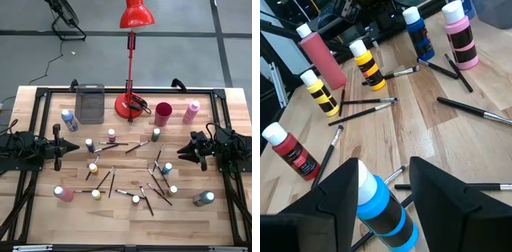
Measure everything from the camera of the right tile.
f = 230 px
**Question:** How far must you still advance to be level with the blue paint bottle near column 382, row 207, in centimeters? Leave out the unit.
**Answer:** 4.0

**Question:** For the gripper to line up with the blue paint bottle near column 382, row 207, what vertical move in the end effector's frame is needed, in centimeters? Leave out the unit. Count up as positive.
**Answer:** -6.0

